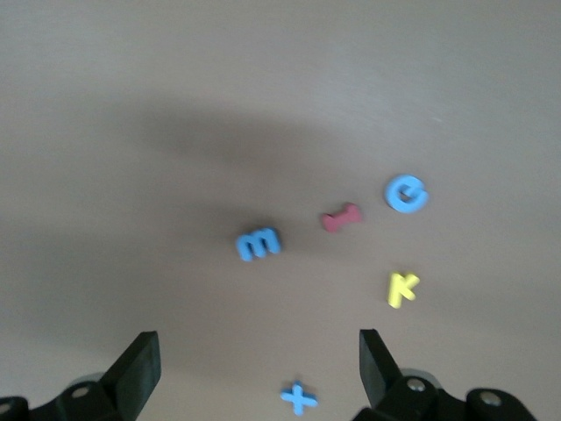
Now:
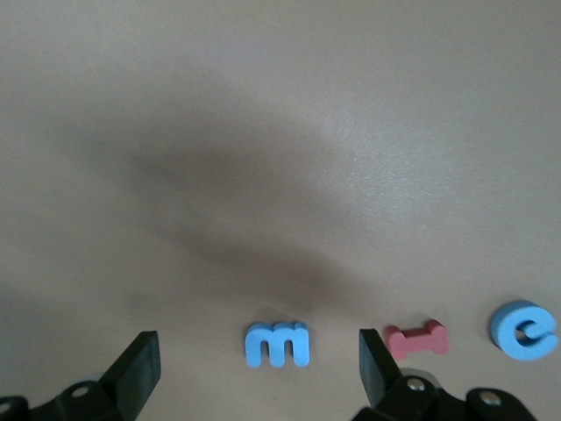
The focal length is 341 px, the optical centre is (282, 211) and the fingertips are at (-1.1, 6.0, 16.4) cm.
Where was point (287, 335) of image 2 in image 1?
[261, 236]
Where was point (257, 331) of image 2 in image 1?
[241, 238]
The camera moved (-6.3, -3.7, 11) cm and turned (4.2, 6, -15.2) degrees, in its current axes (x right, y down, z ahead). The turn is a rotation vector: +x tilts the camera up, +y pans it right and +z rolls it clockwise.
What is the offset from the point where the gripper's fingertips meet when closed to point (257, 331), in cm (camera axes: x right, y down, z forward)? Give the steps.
Match in image 1: (241, 238)
Lens distortion: small
With the camera's turn undone = (241, 238) rotated by (-4.2, -6, 15.2) degrees = (195, 247)
Shift in y = 247 - 331 = -84 px
Pixels from centre = 247 - 211 = 36 px
Depth = (focal length * move down - pixels from centre * move ahead) / shift = (341 * (-3.7) - 36 * 11) / (-84) = (-1261.7 - 396) / (-84) = -1657.7 / (-84) = 19.7 cm
Right of the camera = (x - centre x) * depth / focal length = (257 - 282) * 19.7 / 341 = -1.4 cm
Down from the camera = (y - centre y) * depth / focal length = (331 - 211) * 19.7 / 341 = 6.9 cm
From the fingertips = (right, down, depth) - fingertips = (-1.4, 6.9, 19.7) - (-1.1, 6.0, 16.4) = (-0.3, 0.9, 3.3) cm
Between the fingers? no
